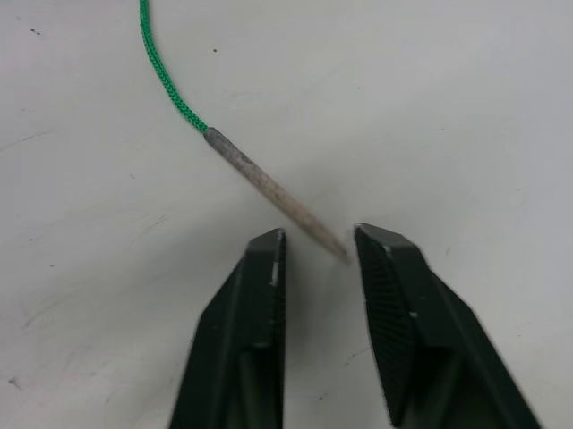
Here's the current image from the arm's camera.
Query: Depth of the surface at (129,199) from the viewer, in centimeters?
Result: The surface at (129,199) sits about 9.7 centimeters away.
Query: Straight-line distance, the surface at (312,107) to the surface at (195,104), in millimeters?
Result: That's roughly 36 millimeters.
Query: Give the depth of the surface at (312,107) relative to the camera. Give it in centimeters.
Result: It's 11.0 centimeters away.
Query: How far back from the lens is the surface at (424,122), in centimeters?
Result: Estimated at 11.9 centimeters.
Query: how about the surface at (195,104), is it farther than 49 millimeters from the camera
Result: Yes.
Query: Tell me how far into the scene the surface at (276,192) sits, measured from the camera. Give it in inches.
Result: About 4.0 inches from the camera.
